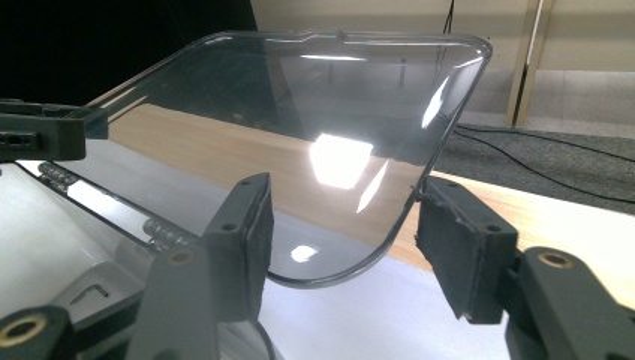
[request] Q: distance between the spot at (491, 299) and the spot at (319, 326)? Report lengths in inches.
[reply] 4.9 inches
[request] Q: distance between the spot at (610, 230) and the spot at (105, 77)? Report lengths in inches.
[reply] 54.5 inches
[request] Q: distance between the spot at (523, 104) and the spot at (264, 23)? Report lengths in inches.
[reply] 45.3 inches
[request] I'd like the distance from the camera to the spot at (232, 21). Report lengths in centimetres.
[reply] 115.7 centimetres
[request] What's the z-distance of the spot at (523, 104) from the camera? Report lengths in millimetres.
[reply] 1188 millimetres
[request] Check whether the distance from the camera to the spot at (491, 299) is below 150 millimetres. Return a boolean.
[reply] true
